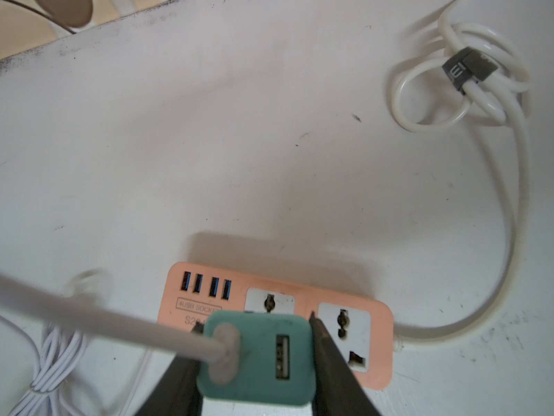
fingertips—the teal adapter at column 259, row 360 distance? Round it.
Approximately 0.02 m.
